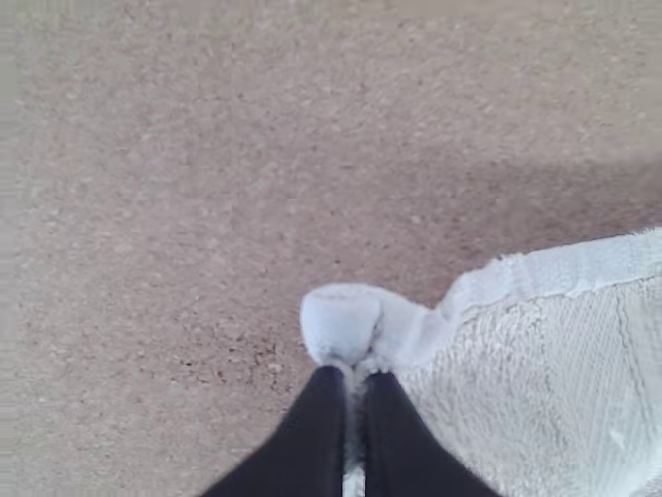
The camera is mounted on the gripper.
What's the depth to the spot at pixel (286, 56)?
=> 0.115 m
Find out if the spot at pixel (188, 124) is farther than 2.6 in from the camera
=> Yes
